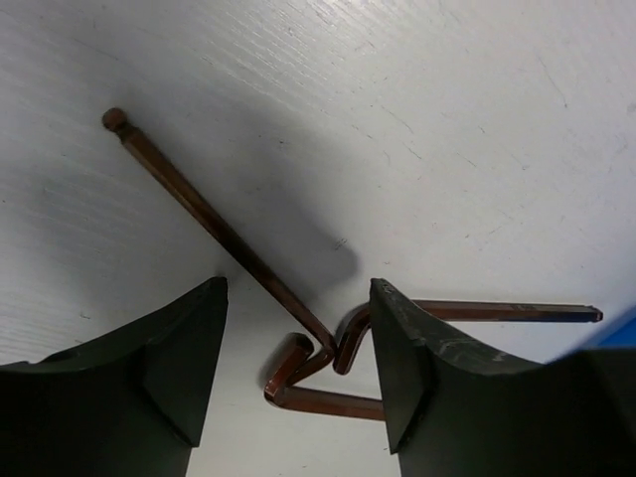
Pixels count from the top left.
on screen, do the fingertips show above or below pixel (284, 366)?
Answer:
above
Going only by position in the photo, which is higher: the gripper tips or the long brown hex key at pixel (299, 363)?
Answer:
the gripper tips
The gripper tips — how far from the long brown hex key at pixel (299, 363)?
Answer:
roughly 6 cm
